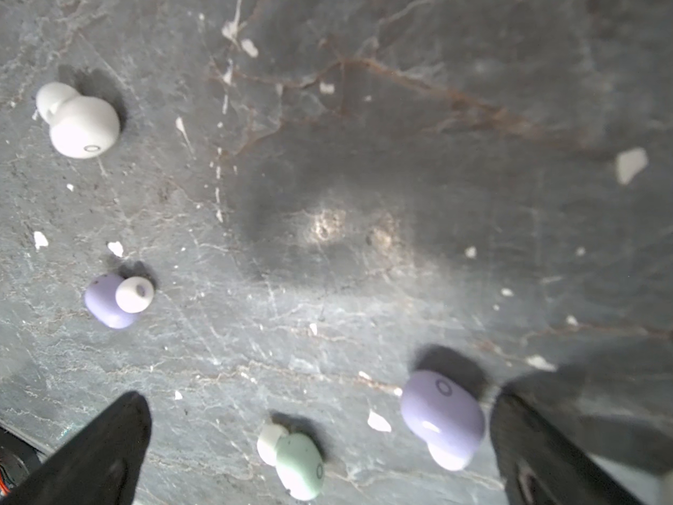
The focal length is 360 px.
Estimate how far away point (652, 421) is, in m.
0.081
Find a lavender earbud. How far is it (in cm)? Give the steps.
Location: (443, 415)
Opposite edges: (418, 436), (471, 394)
Size in the image = √((471 - 418)² + (436 - 394)²) = 68 px
Physical size ≈ 1.7 cm
Distance from the camera = focal length × physical size / size in the image = 360 × 1.7 / 68 = 9.0 cm
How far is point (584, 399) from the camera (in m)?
0.085
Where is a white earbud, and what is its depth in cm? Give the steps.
Location: (82, 120)
Opposite edges: (36, 107), (115, 141)
Size in the image = √((115 - 36)² + (141 - 107)²) = 86 px
Physical size ≈ 2.5 cm
Distance from the camera = focal length × physical size / size in the image = 360 × 2.5 / 86 = 10.5 cm
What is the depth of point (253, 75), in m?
0.088
